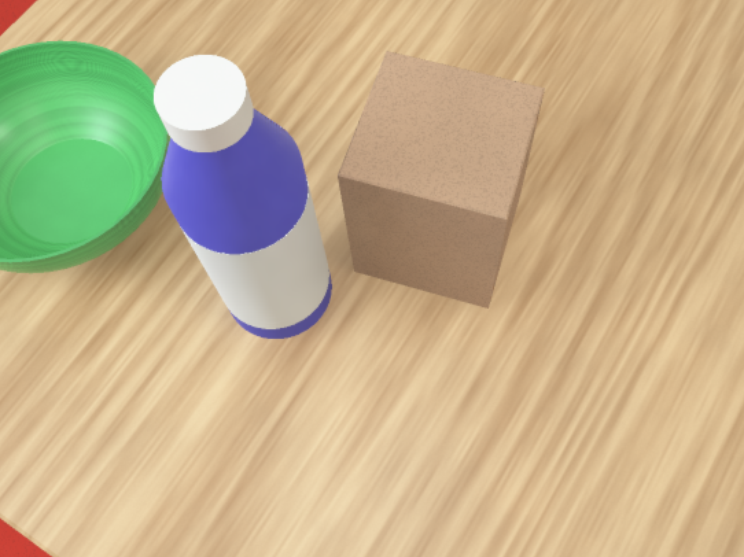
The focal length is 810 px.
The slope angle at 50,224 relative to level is 0°.
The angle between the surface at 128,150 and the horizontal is 31°.
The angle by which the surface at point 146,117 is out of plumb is 39°.
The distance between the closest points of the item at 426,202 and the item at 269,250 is 1.2 cm.
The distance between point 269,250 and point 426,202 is 6.5 cm.
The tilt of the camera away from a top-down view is 24°.
